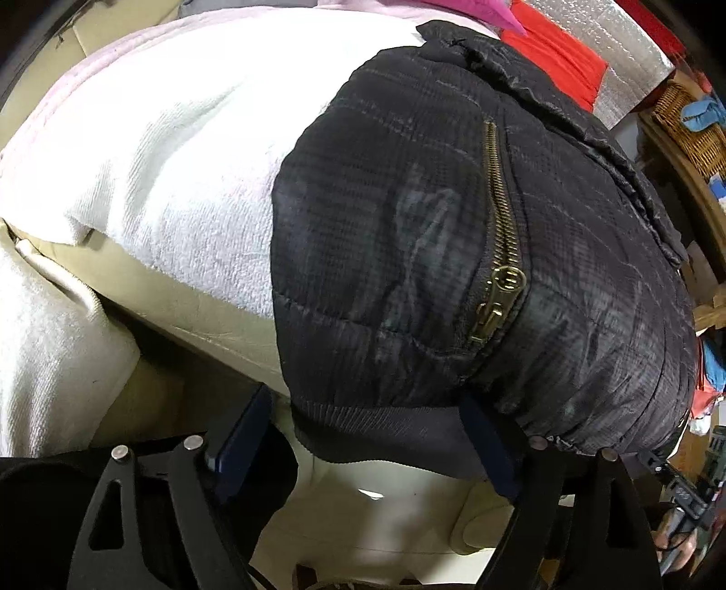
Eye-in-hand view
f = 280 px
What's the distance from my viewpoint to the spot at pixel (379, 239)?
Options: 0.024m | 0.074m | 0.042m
0.074m
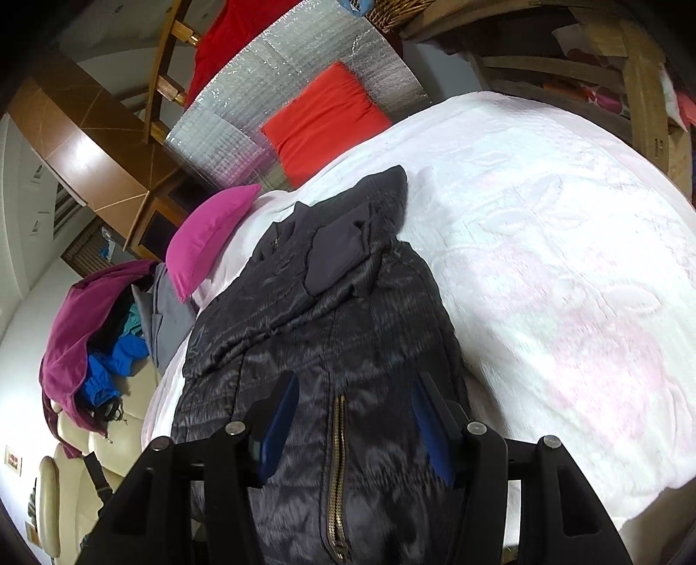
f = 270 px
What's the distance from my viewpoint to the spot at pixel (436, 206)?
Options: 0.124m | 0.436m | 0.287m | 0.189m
0.287m
